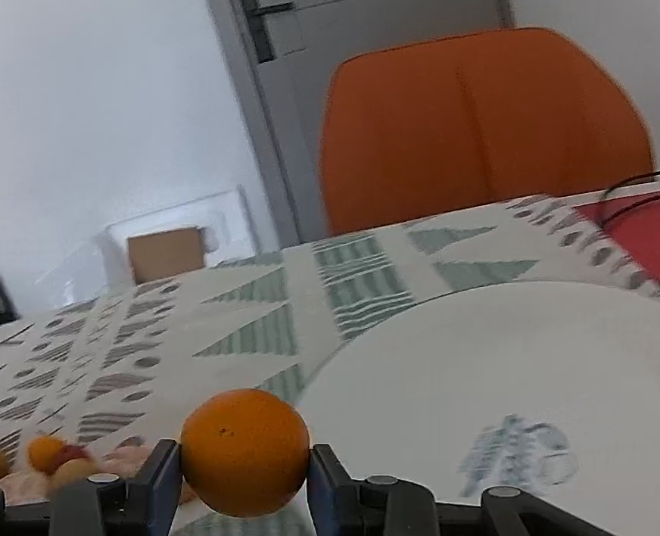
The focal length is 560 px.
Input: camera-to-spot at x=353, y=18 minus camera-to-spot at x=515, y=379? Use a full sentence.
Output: The spot at x=353, y=18 is more remote from the camera than the spot at x=515, y=379 by 128.2 cm.
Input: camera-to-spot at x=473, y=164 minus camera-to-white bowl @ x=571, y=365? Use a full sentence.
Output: The spot at x=473, y=164 is more remote from the camera than the white bowl @ x=571, y=365 by 50.4 cm.
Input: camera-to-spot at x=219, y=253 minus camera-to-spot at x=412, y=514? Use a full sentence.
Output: The spot at x=219, y=253 is more remote from the camera than the spot at x=412, y=514 by 168.1 cm.
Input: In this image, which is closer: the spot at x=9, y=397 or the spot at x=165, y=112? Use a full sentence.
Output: Comparing the spot at x=9, y=397 and the spot at x=165, y=112, the smaller distance from the camera belongs to the spot at x=9, y=397.
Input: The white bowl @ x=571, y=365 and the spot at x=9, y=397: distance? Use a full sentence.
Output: The real-world distance between the white bowl @ x=571, y=365 and the spot at x=9, y=397 is approximately 39.9 cm.
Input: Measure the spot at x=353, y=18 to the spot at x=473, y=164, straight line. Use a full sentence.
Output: distance from the spot at x=353, y=18 to the spot at x=473, y=164 is roughly 99.0 cm
